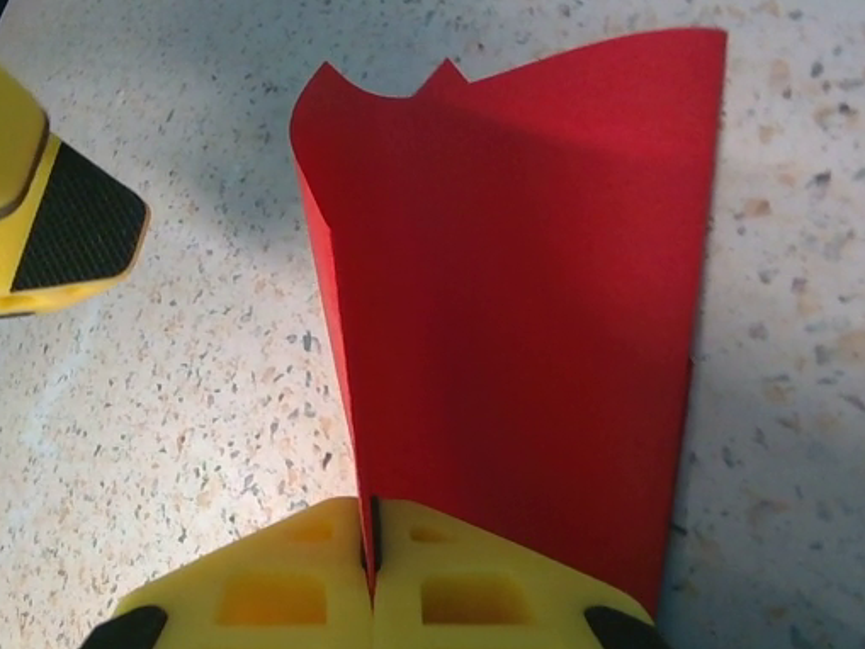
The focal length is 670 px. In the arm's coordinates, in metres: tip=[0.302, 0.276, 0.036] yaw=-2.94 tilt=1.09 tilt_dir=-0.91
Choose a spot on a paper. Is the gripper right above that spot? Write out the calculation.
Paper: pixel (532, 299)
Going straight down, the gripper lands at: (485, 548)
Offset right in the image: about 0.017 m
Offset up in the image: about 0.040 m
Image right, in the arm's axes = (cos(yaw), sin(yaw)) = (cos(-2.94), sin(-2.94)) = (-0.980, -0.200)
Image up, in the arm's axes = (-sin(yaw), cos(yaw)) = (0.200, -0.980)
Move = offset right * image right + offset up * image up = 0.017 * (-0.980, -0.200) + 0.040 * (0.200, -0.980) = (-0.009, -0.043) m
Goal = tip + move = (0.302, 0.276) + (-0.009, -0.043) = (0.293, 0.233) m
Distance to move = sqrt((-0.009)^2 + (-0.043)^2) = 0.044 m
Lined up (within 0.02 m)? 0.044 >= 0.02, so no
